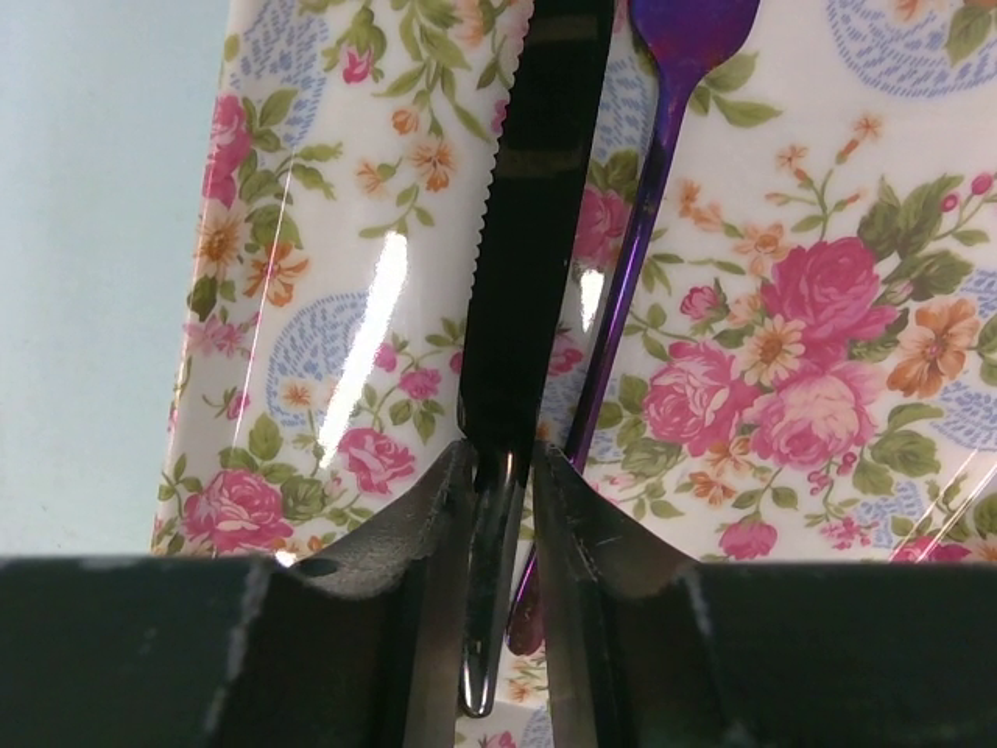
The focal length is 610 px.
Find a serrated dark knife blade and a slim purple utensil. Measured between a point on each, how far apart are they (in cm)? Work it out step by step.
Serrated dark knife blade: at (546, 144), depth ≈ 11.8 cm
Slim purple utensil: at (690, 38), depth ≈ 11.1 cm
Gap across the image ≈ 3.1 cm
Depth gap = 11.8 - 11.1 = 0.7 cm
Total distance = sqrt(gap across the image^2 + depth gap^2) = sqrt(3.1^2 + 0.7^2) = 3.2 cm
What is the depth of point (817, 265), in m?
0.13
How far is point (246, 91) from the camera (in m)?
0.11
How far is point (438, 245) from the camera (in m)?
0.13
